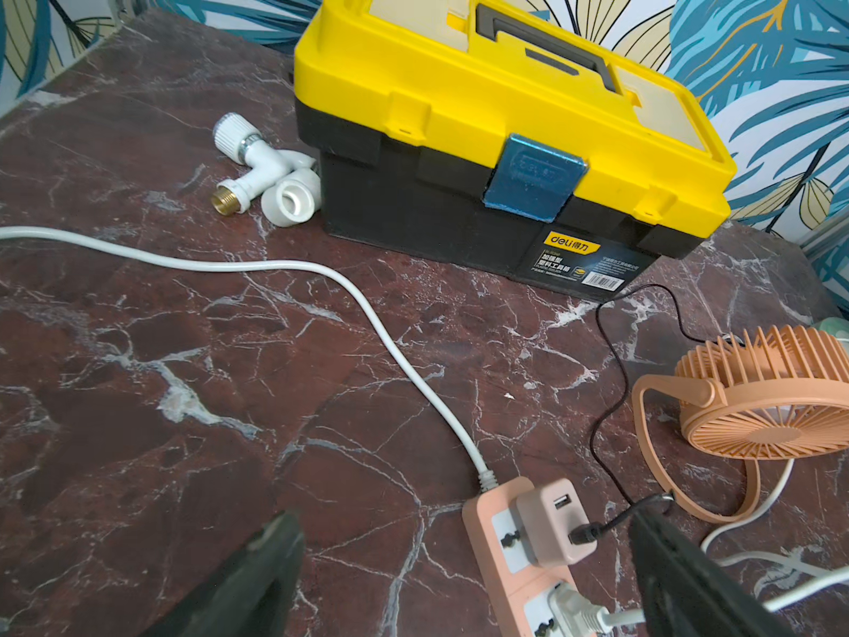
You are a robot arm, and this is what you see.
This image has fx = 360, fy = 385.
1. need to line up on the power strip at x=520, y=583, how much each way
No need to be exact.
36 mm to the right, 156 mm down
